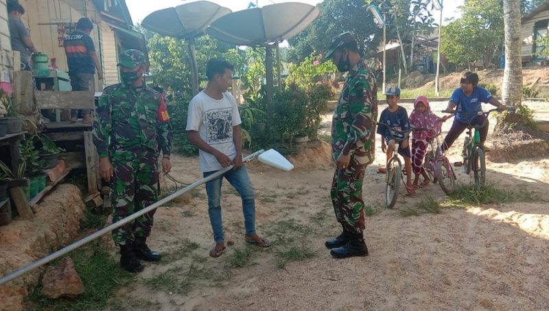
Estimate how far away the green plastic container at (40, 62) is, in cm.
560.9
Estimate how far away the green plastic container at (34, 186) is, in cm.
383.1
